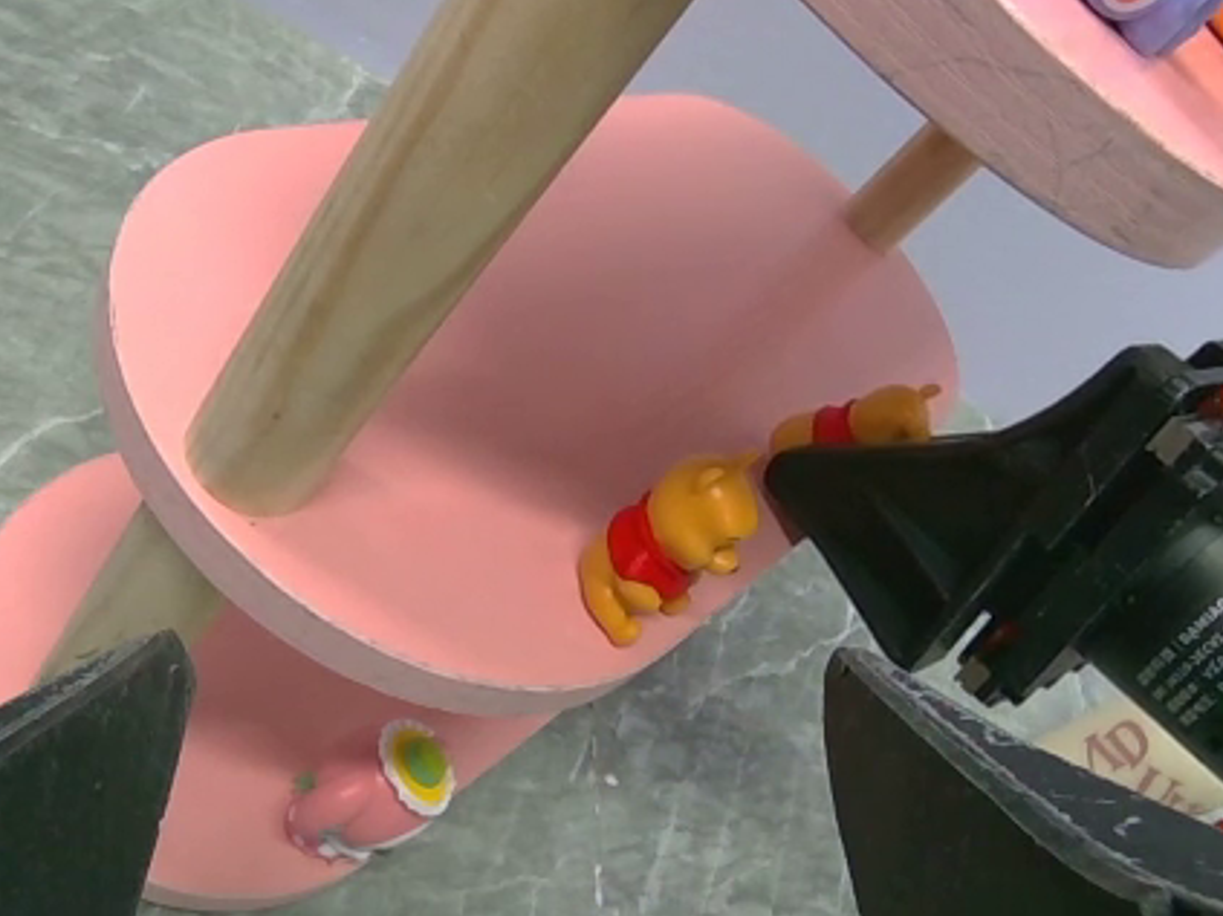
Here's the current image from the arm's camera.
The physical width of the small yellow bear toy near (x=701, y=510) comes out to 21 mm.
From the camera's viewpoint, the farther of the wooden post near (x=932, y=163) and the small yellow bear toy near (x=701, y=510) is the wooden post.
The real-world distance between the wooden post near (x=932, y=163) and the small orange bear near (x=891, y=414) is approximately 206 mm.
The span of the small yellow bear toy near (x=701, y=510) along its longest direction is 50 mm.
